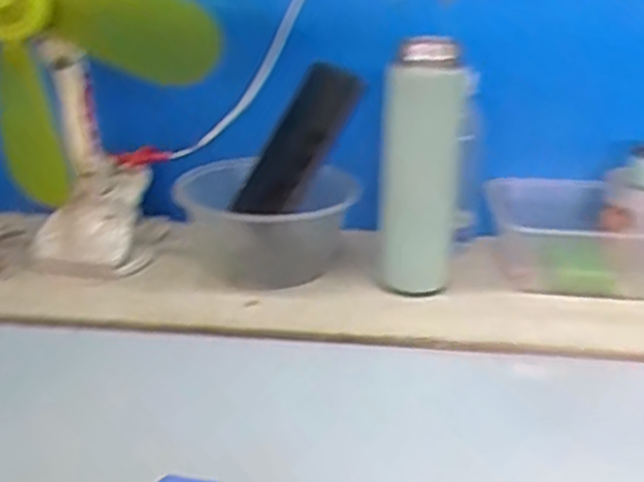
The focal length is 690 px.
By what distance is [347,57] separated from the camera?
0.69 metres

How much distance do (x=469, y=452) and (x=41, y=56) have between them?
1.577 ft

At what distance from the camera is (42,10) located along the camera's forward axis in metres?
0.50

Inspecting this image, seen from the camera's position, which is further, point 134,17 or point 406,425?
point 134,17

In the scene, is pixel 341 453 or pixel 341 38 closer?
pixel 341 453

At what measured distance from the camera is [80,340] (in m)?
0.58

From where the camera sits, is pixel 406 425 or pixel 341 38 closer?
pixel 406 425

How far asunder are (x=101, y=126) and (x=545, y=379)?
1.467 feet

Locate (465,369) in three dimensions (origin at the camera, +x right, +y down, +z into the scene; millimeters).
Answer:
(121, 109, 582)

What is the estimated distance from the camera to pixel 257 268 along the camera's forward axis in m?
0.62

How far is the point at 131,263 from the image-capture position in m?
0.64

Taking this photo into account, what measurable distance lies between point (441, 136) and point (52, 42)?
0.32m

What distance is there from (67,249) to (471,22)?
0.42 m

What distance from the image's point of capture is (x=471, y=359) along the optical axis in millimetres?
580

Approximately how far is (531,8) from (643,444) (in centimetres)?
40.9

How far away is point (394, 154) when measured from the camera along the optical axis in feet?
1.87

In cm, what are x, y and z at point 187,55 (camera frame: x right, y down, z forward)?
(-16.0, -22.1, 81.8)

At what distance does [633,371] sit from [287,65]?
412mm

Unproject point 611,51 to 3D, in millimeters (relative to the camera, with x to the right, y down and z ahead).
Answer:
(275, -180, 654)

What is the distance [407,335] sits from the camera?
56.5 cm

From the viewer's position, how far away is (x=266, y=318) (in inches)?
21.81
